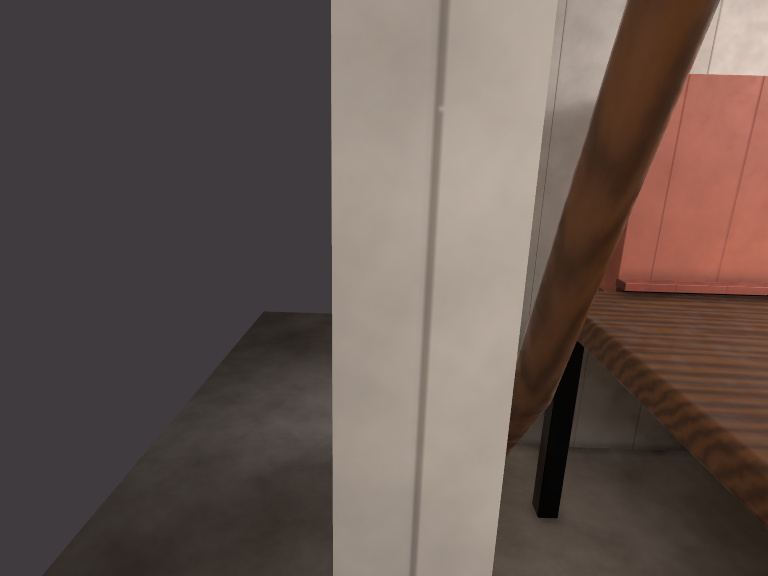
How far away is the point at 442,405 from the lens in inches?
10.17

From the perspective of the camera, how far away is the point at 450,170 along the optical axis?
22.4cm

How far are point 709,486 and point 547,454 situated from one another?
0.769 m

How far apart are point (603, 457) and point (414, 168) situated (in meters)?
2.032

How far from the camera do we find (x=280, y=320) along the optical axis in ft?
10.982

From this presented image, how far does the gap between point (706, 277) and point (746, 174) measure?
1.018ft

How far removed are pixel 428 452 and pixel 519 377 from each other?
36.8cm

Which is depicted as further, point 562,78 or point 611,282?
point 562,78

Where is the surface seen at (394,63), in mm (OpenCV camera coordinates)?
(5, -103, 211)

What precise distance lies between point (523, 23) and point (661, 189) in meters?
1.366

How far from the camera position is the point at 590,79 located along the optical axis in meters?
1.565

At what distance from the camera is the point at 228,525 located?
1492mm

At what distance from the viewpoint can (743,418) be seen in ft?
2.373

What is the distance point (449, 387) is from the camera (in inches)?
10.05

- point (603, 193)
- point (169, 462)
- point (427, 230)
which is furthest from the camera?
point (169, 462)

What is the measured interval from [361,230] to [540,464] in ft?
5.069

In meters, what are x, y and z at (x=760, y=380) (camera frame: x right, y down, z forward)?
(0.697, 0.171, 0.854)

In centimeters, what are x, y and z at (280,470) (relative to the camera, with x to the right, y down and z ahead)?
(-39.4, 69.5, 175.9)

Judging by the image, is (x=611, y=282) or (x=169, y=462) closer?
(x=611, y=282)

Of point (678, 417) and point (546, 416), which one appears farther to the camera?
point (546, 416)

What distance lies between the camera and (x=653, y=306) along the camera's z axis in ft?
4.208

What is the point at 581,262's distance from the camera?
18.11 inches

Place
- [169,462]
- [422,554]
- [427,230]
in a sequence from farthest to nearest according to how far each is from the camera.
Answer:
1. [169,462]
2. [422,554]
3. [427,230]
